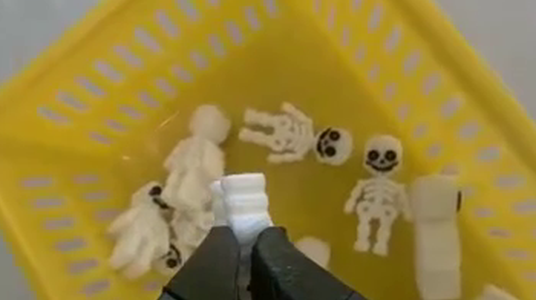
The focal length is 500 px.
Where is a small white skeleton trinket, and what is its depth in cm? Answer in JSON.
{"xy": [377, 199], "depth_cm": 14.7}
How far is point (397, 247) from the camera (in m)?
0.15
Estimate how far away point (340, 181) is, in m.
0.15
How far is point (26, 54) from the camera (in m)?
0.20
